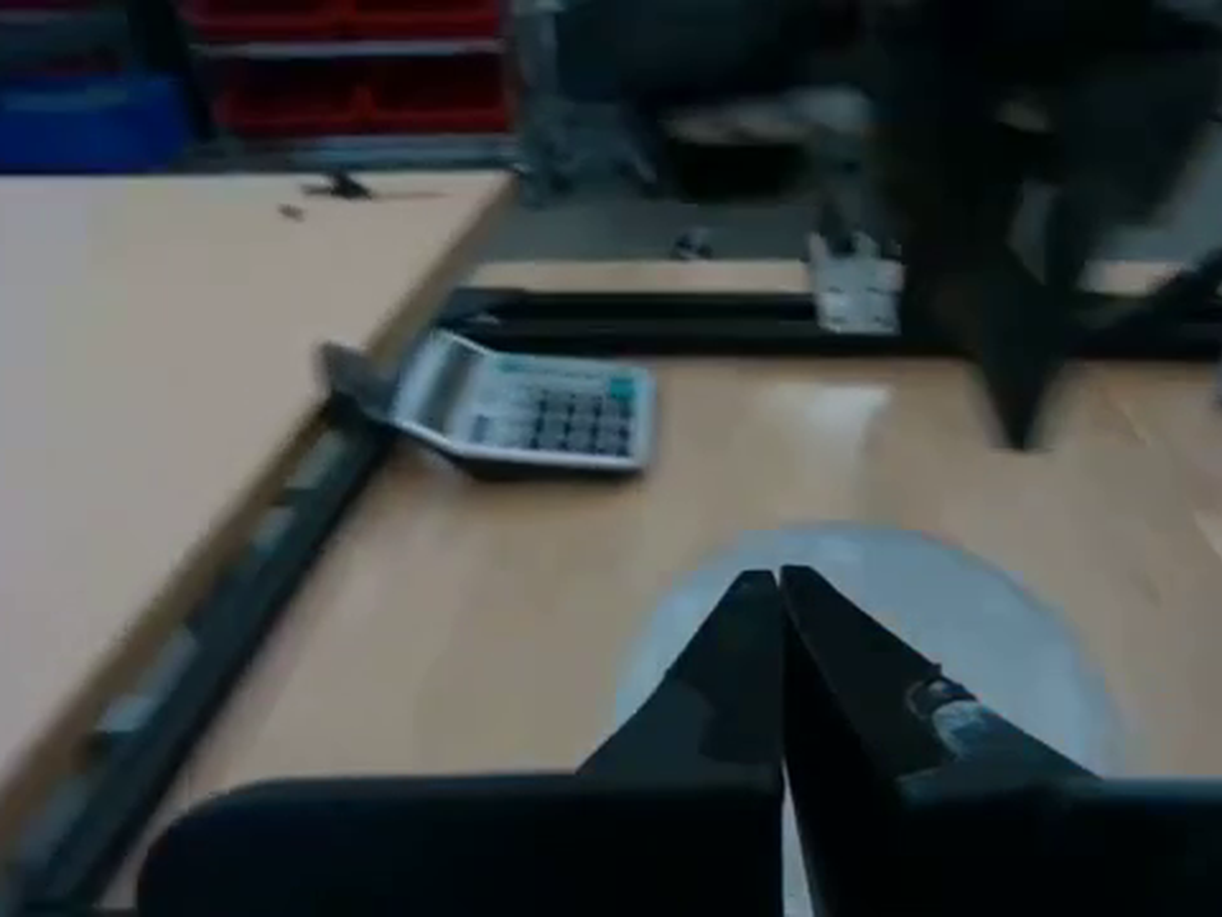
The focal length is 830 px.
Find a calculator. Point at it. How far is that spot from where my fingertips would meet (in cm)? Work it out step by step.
Where the fingertips would meet: at (779, 610), depth: about 11.0 cm
Calculator: at (520, 411), depth: about 50.3 cm
Ahead = object depth - fingertip depth = 50.3 - 11.0 = 39.3 cm
Right of the fingertips: about -12.1 cm
Down from the fingertips: about -5.3 cm
Straight-line distance = sqrt(ahead^2 + right^2 + down^2) = sqrt(39.3^2 + (-12.1)^2 + (-5.3)^2) = 41.5 cm
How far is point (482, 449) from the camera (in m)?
0.469
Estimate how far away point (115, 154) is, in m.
2.592
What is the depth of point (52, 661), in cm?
37.2
